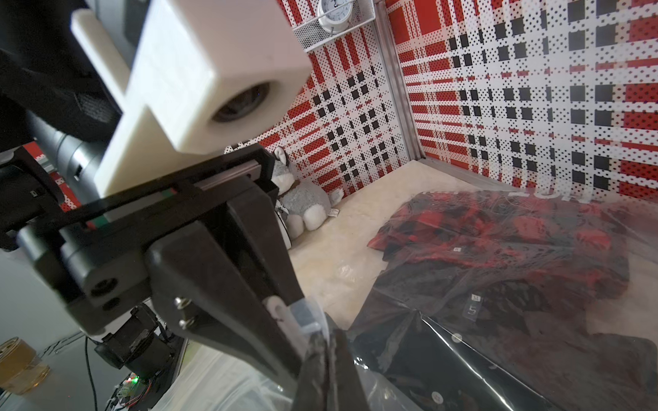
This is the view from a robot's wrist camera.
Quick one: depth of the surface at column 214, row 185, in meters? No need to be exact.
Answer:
It's 0.13m away.
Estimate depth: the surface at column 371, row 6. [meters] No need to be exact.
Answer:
0.60m or so.
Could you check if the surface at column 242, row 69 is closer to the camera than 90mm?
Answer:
yes
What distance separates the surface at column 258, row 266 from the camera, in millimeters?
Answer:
Roughly 120mm.
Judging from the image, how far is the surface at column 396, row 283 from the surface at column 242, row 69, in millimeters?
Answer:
roughly 420mm
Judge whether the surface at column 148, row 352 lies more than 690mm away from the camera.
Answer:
no
